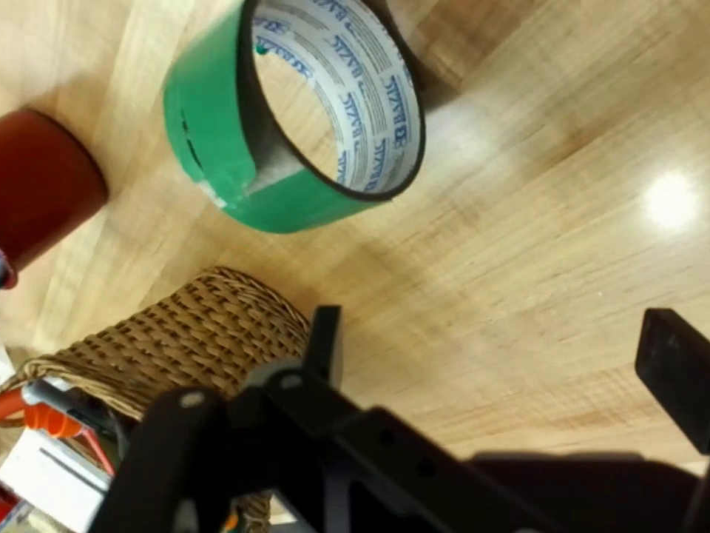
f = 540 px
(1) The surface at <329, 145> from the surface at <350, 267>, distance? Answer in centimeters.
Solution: 7.8 centimeters
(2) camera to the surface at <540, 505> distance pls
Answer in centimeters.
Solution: It's 8.0 centimeters away.
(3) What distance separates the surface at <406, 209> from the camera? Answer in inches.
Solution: It's about 10.5 inches away.
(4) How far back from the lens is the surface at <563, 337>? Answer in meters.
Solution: Its depth is about 0.272 meters.
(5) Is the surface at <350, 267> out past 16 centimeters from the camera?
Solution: Yep
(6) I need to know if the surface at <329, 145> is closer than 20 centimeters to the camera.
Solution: Nope
